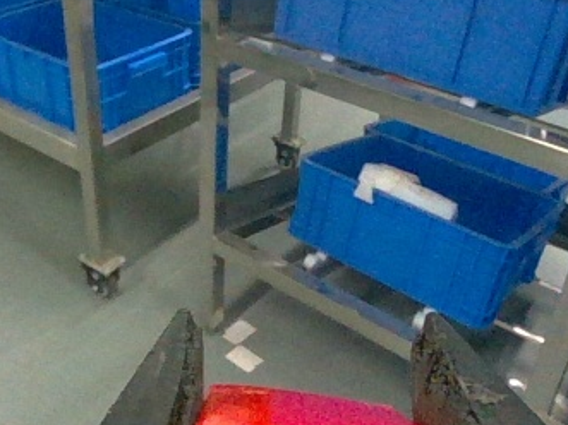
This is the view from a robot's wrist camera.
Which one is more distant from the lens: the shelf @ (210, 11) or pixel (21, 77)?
That's pixel (21, 77).
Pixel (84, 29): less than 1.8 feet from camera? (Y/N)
N.
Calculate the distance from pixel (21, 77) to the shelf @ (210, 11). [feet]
Best guess: 1.9 feet.
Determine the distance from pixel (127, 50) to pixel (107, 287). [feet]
About 2.0 feet.
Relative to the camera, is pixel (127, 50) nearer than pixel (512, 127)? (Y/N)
N.
